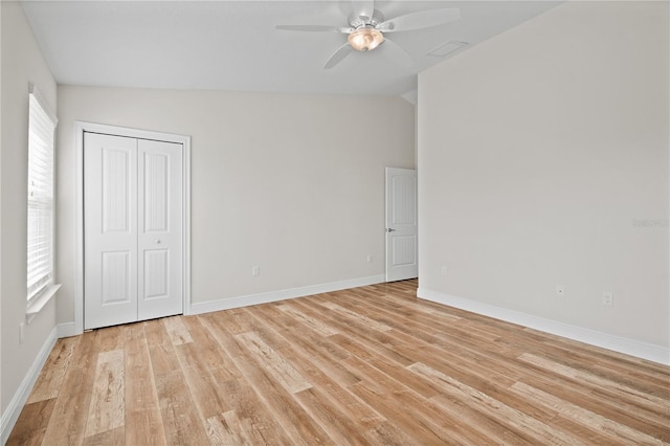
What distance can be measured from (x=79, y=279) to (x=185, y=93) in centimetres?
235

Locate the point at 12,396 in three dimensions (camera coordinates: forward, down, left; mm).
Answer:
(2037, 1027, 1915)

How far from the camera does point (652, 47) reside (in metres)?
2.77

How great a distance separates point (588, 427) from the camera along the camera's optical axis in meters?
1.92

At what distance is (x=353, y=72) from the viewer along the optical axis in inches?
173

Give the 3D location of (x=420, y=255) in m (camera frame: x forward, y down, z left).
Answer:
(4.90, 0.47, -1.22)

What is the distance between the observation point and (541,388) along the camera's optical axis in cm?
234

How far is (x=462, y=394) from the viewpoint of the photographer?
7.48 ft

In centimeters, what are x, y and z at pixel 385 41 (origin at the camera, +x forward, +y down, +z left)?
(298, -158, -44)

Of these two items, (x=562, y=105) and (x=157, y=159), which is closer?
(x=562, y=105)

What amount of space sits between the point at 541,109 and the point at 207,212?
12.8 ft

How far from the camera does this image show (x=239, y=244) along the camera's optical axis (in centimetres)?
451

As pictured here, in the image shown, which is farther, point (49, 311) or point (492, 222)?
point (492, 222)

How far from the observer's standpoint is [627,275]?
115 inches

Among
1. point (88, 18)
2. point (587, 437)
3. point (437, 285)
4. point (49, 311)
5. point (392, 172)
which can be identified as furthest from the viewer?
point (392, 172)

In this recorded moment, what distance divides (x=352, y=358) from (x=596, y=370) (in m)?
1.86

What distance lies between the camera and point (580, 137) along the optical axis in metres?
3.21

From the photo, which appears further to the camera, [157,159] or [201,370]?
[157,159]

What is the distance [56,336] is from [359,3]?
4.08 meters

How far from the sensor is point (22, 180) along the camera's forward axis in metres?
2.33

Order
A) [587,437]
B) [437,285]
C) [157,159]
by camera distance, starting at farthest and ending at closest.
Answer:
[437,285] → [157,159] → [587,437]

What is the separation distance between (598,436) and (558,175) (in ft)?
7.69

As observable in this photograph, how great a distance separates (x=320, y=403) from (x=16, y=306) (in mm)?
2015
